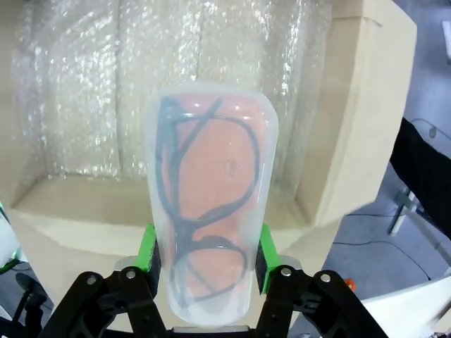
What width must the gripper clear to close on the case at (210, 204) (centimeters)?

5.8

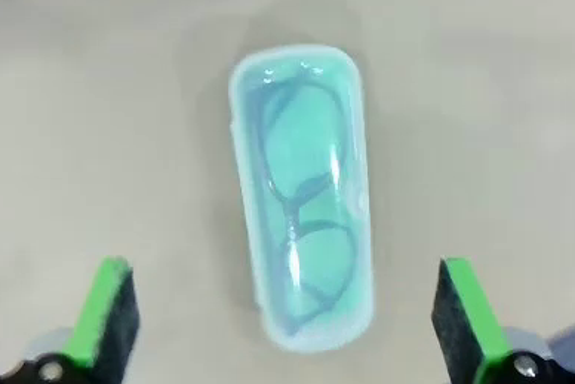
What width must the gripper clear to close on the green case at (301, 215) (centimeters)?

6.2

